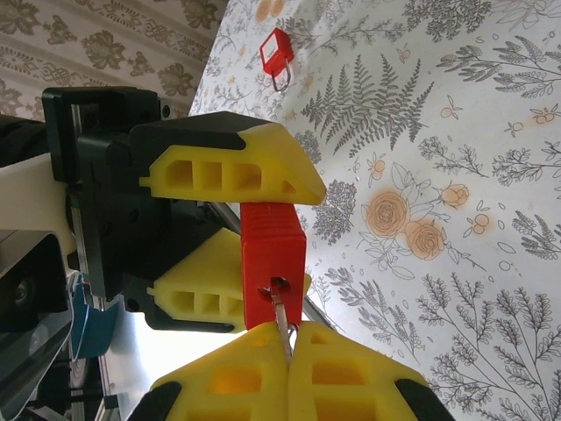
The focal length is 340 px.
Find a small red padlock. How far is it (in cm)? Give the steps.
Pixel: (275, 50)
Opposite edges: (271, 32), (284, 89)
Span in pixels = sqrt((284 - 271)^2 + (89 - 32)^2) = 58 px
True span ≈ 7.6 cm
Depth = focal length * true span / span in pixels = 340 * 7.6 / 58 = 44.6 cm
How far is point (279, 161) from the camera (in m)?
0.120
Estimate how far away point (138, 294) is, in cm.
14.2
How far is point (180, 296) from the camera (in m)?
0.143
